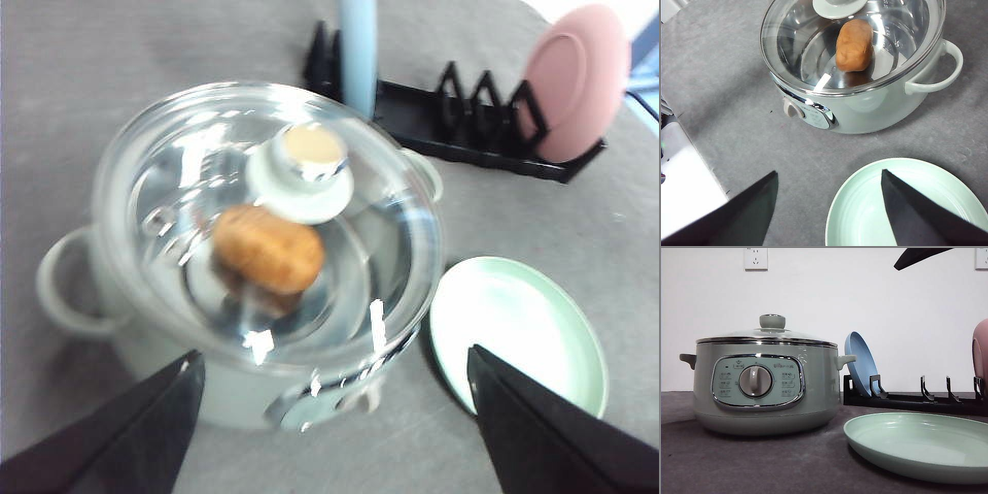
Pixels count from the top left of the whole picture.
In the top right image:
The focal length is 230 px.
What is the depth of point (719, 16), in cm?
60.9
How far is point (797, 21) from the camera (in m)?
0.383
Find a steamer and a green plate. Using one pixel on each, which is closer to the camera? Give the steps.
Steamer: at (865, 97), depth ≈ 26.6 cm
Green plate: at (865, 205), depth ≈ 32.9 cm
Compare the depths: 26.6 < 32.9
Closer to the camera: steamer
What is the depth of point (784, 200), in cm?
36.7
